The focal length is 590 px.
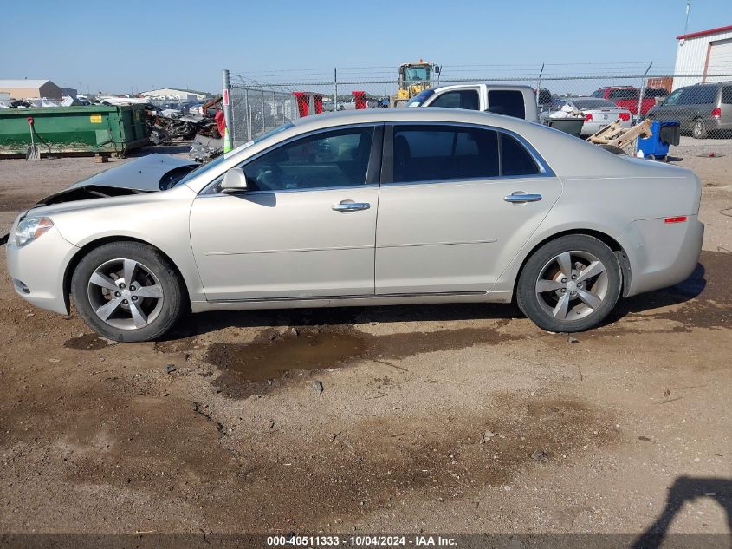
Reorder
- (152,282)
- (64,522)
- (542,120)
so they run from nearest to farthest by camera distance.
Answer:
(64,522) < (152,282) < (542,120)

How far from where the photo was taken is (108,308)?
4.27 metres

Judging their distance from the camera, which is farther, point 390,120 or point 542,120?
point 542,120

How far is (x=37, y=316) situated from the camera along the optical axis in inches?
195

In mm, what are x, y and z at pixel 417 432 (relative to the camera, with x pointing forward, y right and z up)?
(3230, 281, -867)

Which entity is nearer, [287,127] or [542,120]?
[287,127]

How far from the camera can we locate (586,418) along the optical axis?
3348 mm

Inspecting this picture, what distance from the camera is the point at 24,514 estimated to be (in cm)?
266

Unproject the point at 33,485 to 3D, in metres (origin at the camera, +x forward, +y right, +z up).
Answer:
(2.87, -1.62, -1.03)

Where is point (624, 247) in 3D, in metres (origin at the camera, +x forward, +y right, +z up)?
(4.29, 1.89, 0.20)

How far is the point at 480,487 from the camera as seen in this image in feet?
9.11

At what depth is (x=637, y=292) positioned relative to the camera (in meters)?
4.44

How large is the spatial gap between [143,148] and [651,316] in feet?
62.2

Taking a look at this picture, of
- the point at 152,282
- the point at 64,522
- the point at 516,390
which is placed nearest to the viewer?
the point at 64,522

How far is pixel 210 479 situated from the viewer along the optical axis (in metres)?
2.88

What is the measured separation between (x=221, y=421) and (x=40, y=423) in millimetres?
1052

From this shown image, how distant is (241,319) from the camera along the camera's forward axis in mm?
4875

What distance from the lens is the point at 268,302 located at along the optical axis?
4316 millimetres

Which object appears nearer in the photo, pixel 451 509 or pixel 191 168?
pixel 451 509

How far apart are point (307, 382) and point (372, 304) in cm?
83

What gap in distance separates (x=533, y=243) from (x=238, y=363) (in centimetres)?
226

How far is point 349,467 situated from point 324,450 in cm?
20

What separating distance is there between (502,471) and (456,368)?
1143 millimetres
